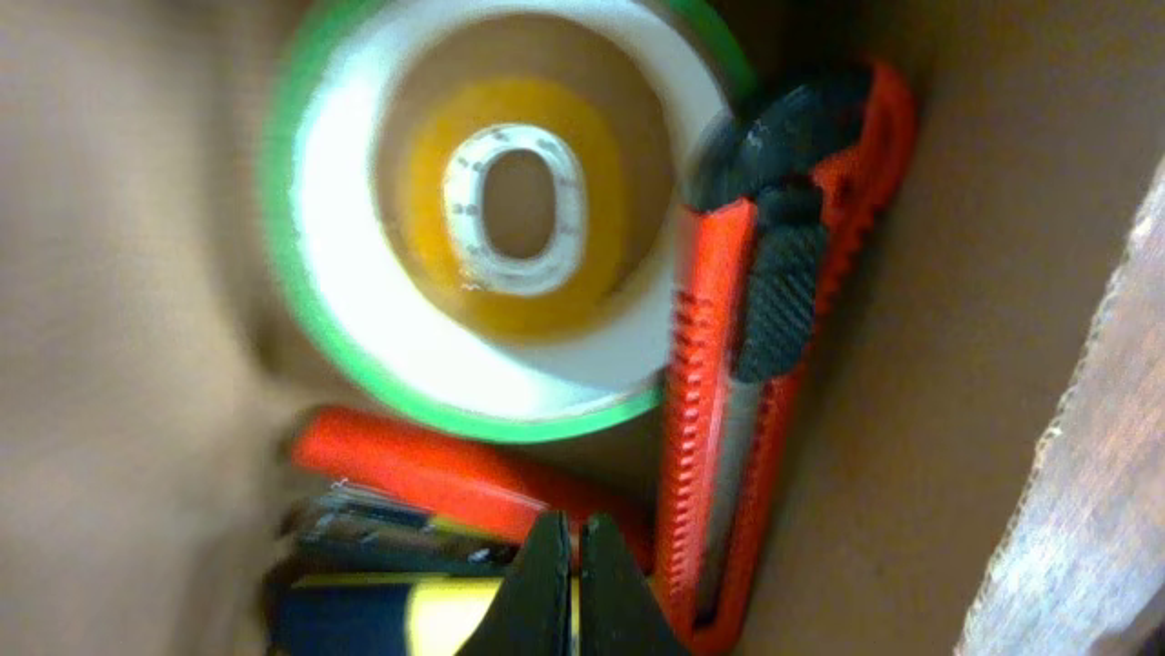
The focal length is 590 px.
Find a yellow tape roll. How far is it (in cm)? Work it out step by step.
Position in the image: (539, 102)
Edges: (513, 79), (513, 338)
Size in pixels = 338 - 79 = 259 px
True size ≈ 5.7 cm
Depth = focal length × true size / size in pixels = 590 × 5.7 / 259 = 13.0 cm
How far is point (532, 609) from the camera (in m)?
0.063
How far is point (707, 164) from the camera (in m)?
0.090
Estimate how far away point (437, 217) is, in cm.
13.5
